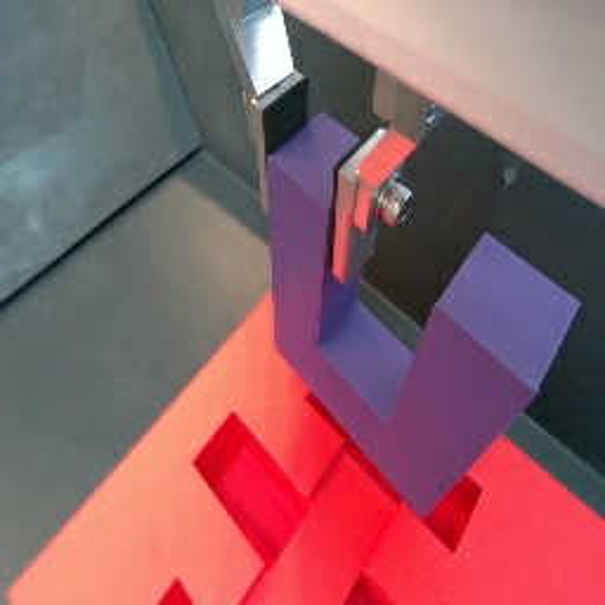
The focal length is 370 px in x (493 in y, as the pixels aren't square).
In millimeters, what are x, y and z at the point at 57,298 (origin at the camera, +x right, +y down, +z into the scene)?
(-228, -2, 351)

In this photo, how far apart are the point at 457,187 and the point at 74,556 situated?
0.293 m

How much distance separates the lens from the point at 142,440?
0.227 m

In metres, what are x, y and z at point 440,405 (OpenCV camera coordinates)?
(0.050, 0.027, 0.126)

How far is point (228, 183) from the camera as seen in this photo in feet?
1.375

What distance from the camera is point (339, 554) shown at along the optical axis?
20.2 cm

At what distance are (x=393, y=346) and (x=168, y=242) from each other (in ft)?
0.900

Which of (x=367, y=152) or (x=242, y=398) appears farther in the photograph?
(x=242, y=398)

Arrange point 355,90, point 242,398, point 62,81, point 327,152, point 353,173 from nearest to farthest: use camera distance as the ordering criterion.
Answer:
point 353,173, point 327,152, point 242,398, point 355,90, point 62,81

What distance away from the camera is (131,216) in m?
0.400

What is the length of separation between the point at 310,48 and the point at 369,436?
0.241m

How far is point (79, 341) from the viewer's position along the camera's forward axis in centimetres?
32.8

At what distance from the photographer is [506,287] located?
0.362ft

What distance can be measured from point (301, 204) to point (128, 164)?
0.342 meters

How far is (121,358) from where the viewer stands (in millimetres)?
318

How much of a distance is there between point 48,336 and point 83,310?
0.033 meters

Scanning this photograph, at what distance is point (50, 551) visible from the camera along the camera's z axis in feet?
0.655

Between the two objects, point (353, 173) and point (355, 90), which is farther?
point (355, 90)

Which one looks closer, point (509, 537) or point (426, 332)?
point (426, 332)

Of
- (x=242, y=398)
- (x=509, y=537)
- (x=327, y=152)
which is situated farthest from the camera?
(x=242, y=398)

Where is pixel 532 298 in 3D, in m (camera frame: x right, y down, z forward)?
(0.070, -0.001, 0.109)

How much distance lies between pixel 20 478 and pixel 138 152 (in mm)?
267

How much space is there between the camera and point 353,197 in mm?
114
